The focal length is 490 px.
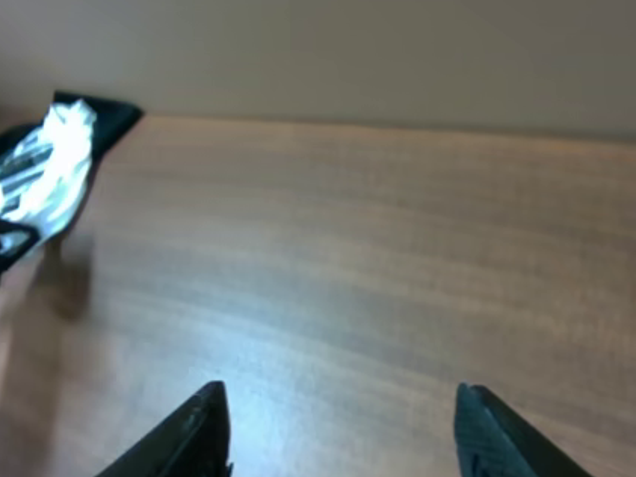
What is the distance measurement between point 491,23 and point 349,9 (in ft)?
0.367

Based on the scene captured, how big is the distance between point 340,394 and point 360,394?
0.048ft

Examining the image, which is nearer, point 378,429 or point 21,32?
point 378,429

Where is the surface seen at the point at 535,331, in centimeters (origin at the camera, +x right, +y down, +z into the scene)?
(14.8, 6.3, 32.3)

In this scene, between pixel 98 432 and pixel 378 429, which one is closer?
pixel 378 429

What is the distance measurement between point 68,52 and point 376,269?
1.625 ft

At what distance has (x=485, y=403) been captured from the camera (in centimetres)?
8.0

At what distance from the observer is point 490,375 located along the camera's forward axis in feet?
1.047

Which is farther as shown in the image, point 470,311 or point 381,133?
point 381,133

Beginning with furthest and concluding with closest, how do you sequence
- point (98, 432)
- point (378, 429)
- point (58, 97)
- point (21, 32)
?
point (58, 97), point (21, 32), point (98, 432), point (378, 429)

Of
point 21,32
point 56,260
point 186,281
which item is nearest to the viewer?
point 186,281

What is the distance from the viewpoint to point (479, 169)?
1.371 ft

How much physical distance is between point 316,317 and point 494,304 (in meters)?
0.139

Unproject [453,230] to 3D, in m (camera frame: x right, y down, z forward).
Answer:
(0.111, -0.007, 0.393)

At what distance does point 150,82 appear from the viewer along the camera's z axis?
60.9cm

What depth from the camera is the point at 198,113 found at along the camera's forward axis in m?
0.626

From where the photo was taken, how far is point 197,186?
552mm

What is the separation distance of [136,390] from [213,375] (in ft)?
0.240

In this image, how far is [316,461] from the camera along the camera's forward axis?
13.10 inches

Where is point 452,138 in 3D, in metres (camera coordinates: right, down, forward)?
(0.127, -0.094, 0.450)

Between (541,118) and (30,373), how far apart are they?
0.519 meters

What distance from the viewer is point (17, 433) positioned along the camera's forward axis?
17.58 inches

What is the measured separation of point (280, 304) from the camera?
1.370ft
